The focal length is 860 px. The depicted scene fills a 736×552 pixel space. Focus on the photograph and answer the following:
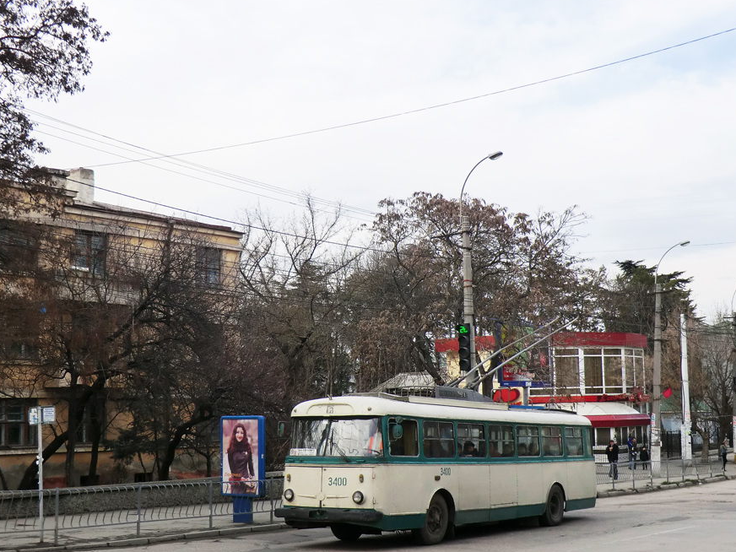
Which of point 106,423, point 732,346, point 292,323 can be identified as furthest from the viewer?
point 732,346

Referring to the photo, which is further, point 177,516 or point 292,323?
point 292,323

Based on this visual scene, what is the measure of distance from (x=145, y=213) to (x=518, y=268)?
1650 centimetres

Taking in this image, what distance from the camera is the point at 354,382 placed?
140ft

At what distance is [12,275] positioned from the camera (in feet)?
61.3

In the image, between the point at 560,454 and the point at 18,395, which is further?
the point at 18,395

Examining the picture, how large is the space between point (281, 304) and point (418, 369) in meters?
7.82

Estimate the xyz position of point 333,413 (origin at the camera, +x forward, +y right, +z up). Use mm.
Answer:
(16426, -653, -2623)

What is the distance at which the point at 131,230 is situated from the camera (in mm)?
31833

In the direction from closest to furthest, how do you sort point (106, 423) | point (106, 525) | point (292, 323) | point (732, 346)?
point (106, 525) → point (106, 423) → point (292, 323) → point (732, 346)

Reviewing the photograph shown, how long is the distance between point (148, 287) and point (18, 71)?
9.77 m

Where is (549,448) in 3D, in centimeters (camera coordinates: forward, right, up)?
(2087, 441, -420)

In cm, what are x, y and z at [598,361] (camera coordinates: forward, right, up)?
(5519, 1477, -550)

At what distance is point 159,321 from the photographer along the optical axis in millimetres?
26664

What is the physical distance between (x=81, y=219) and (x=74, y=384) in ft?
42.1

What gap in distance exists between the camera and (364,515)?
50.5 feet

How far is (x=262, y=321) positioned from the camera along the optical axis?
1483 inches

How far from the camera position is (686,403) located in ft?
140

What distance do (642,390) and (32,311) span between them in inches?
1767

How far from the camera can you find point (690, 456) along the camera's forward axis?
4568cm

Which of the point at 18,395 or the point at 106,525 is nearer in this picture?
the point at 106,525

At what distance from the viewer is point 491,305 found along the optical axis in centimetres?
3575

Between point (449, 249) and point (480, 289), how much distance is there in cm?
222
